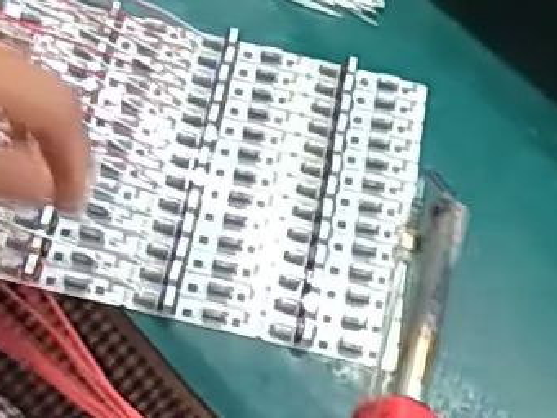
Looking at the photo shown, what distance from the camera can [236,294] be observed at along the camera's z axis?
504 mm

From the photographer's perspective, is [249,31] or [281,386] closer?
[281,386]

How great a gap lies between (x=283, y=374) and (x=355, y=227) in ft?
0.332

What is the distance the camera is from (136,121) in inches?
21.22

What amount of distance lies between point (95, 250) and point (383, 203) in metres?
0.171

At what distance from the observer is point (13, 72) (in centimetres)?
34.5

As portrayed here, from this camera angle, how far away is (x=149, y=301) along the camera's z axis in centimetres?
49.4

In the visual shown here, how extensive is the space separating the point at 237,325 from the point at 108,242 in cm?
8.5

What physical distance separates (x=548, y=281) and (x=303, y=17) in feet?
0.753

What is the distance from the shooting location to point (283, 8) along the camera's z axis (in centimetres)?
61.1

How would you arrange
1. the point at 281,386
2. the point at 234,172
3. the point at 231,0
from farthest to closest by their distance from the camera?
the point at 231,0, the point at 234,172, the point at 281,386

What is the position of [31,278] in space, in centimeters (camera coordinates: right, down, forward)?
(-13.3, 3.7, 48.4)

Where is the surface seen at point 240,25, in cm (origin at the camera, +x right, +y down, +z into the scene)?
(-2.4, -11.8, 58.8)

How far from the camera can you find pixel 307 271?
0.519 metres

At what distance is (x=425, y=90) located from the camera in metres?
0.592

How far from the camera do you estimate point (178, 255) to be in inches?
19.93

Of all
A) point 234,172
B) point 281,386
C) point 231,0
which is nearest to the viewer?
point 281,386

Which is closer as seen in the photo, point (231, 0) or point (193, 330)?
point (193, 330)

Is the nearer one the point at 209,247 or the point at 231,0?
the point at 209,247

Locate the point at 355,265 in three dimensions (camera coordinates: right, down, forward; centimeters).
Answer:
(4.3, 3.2, 52.5)

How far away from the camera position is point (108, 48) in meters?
0.556

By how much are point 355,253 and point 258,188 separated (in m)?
0.067

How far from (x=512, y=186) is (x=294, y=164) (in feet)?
0.438
